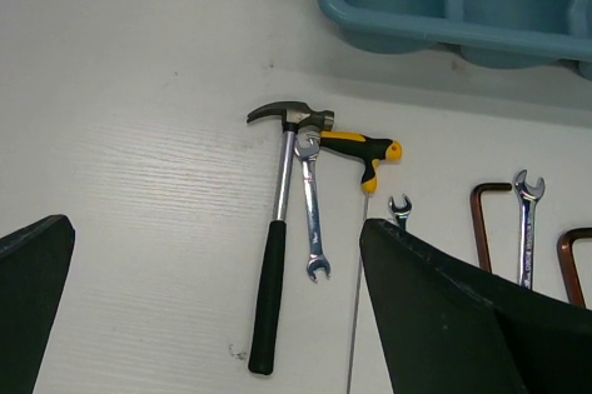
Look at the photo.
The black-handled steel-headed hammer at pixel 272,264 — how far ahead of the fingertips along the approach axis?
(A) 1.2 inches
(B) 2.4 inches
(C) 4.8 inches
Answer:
C
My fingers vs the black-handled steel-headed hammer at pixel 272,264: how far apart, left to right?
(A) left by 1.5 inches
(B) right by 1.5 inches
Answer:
B
